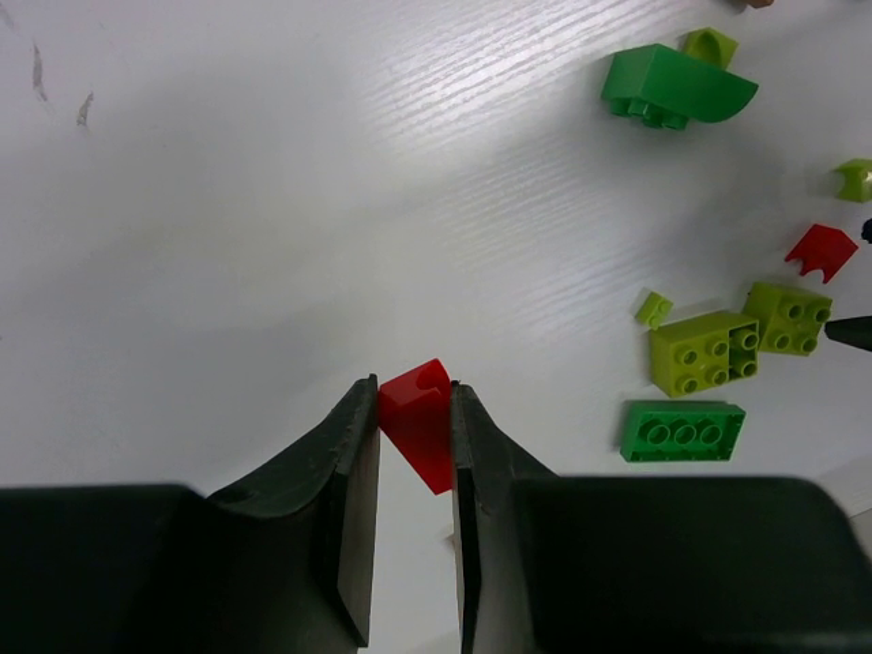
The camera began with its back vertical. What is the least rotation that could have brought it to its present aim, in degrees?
67

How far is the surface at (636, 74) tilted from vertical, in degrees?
4

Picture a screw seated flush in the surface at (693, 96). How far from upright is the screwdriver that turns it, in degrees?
2

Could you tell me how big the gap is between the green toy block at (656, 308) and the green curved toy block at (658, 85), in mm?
78

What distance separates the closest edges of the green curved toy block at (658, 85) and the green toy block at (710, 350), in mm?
95

